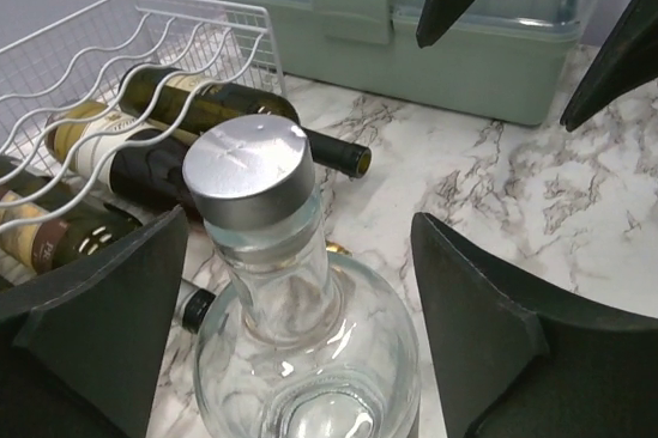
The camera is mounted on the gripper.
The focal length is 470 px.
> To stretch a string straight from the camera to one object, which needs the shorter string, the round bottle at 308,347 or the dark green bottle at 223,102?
the round bottle
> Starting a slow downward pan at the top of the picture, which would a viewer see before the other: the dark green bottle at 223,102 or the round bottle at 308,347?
the dark green bottle
